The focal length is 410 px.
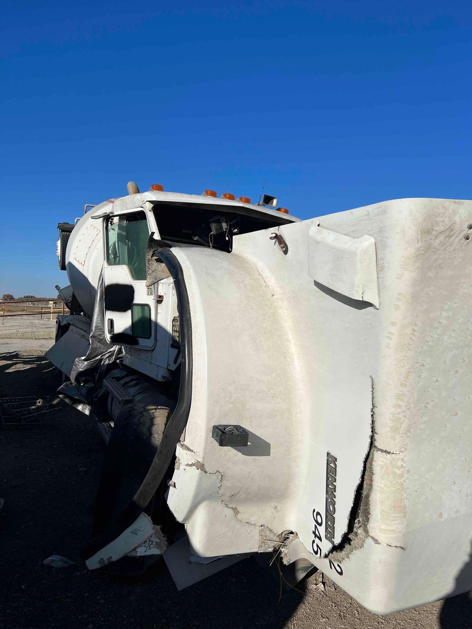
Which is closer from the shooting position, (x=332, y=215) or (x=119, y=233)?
(x=332, y=215)

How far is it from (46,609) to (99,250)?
3908mm

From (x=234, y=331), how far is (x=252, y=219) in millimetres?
2128

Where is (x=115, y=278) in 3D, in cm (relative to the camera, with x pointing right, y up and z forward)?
(-114, 35, 386)

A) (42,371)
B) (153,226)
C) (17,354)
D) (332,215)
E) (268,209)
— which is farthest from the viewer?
(17,354)

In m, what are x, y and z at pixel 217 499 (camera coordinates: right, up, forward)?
(-0.08, -0.85, 1.85)

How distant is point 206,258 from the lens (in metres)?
2.24

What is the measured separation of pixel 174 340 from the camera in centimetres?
297

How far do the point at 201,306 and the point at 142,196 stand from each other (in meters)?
1.85

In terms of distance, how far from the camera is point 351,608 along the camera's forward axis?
242cm

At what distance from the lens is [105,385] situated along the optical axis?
11.4 feet

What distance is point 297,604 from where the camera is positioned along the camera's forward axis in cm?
240

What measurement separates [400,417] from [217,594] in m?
1.79

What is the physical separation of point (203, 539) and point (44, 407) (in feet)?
16.1

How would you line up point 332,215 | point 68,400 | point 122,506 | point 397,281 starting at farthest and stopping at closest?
point 68,400 → point 122,506 → point 332,215 → point 397,281

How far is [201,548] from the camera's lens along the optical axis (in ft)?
6.16

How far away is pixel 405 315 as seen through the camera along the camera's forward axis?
1.50 metres

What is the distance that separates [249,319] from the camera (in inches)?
80.0

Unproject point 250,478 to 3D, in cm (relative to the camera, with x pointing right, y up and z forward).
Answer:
(7, -76, 188)

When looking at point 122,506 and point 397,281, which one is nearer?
point 397,281

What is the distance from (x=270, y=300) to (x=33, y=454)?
366 cm

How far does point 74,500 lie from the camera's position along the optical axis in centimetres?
351

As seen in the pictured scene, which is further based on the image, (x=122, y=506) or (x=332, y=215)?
(x=122, y=506)
